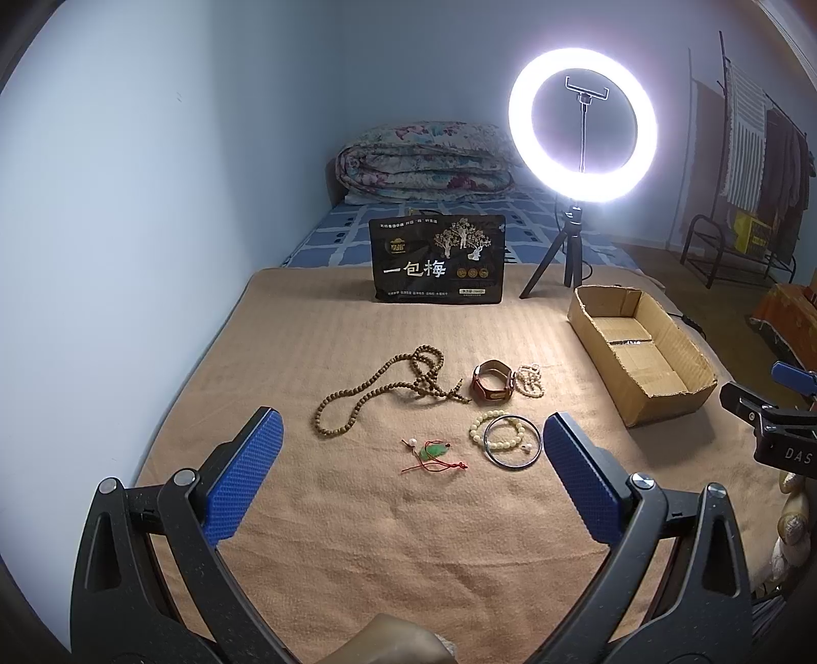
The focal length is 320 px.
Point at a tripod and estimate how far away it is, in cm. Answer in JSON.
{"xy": [571, 231], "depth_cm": 48.3}
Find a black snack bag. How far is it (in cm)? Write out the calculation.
Pixel: (443, 259)
Edge pixels: (372, 256), (503, 260)
Apparent size = sqrt((503 - 372)**2 + (260 - 256)**2) = 131 px
Real size ~ 23.3 cm
Depth = focal length * real size / apparent size = 320 * 23.3 / 131 = 56.9 cm
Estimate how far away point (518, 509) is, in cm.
26.2
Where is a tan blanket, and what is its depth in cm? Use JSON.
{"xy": [483, 554], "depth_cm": 22.8}
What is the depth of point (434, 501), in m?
0.28
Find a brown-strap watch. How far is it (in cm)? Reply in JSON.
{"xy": [495, 367], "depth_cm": 42.3}
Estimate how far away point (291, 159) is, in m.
0.80
